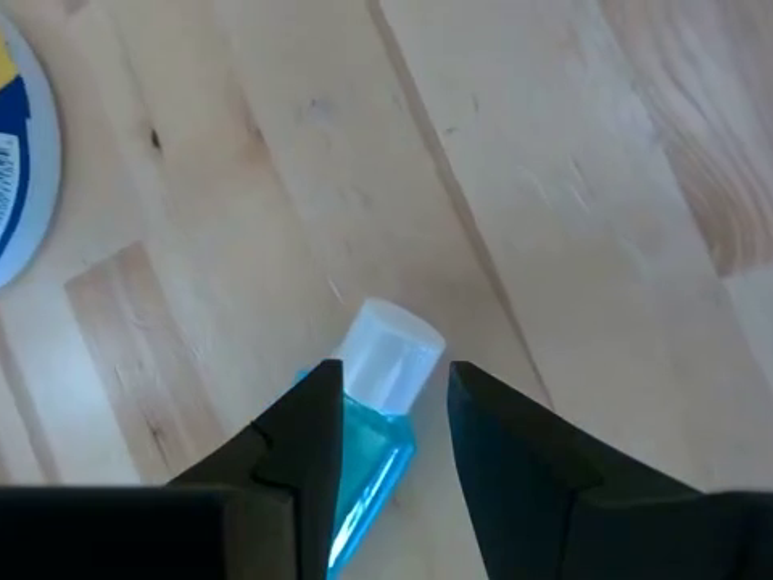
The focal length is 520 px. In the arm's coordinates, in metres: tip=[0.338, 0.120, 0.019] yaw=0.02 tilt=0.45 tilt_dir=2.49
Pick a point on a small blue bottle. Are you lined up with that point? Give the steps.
Small blue bottle: at (390, 348)
Spot straight below the gripper: (415, 363)
Gap right in the image ≈ -0.006 m
Gap up in the image ≈ 0.003 m
Image right, in the arm's axes = (cos(yaw), sin(yaw)) = (cos(0.02), sin(0.02)) = (1.000, 0.020)
Image up, in the arm's axes = (-sin(yaw), cos(yaw)) = (-0.020, 1.000)
Move = gap right × image right + gap up × image up = -0.006 × (1.000, 0.020) + 0.003 × (-0.020, 1.000) = (-0.006, 0.003) m
Target = tip + move = (0.338, 0.120) + (-0.006, 0.003) = (0.332, 0.123) m
Distance to move = √((-0.006)² + 0.003²) = 0.007 m
Lined up (within 0.02 m)? 0.007 < 0.02, so yes
